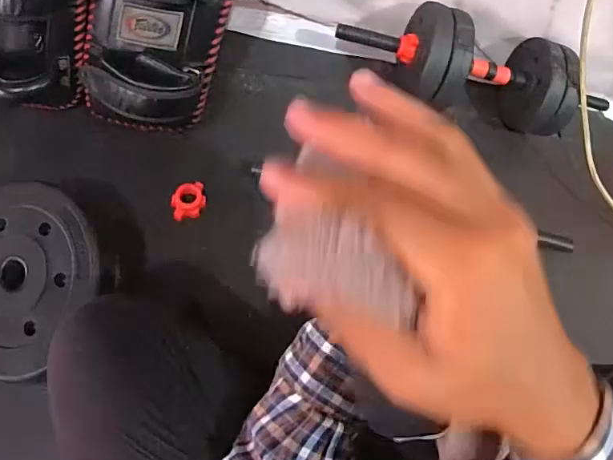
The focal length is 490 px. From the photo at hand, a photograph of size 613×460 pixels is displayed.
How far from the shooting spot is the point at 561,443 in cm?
17.3

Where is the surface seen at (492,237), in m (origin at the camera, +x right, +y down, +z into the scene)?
(0.064, 0.003, 0.162)

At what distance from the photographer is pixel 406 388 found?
6.77 inches

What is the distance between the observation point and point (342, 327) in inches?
6.73

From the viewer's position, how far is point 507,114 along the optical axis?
0.79 m

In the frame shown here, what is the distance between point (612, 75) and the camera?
0.82 metres

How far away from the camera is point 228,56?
754mm

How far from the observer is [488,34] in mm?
767

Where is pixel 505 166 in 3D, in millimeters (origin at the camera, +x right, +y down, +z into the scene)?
(363, -121, 852)

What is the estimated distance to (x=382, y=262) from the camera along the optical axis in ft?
0.54

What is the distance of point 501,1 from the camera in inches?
27.00
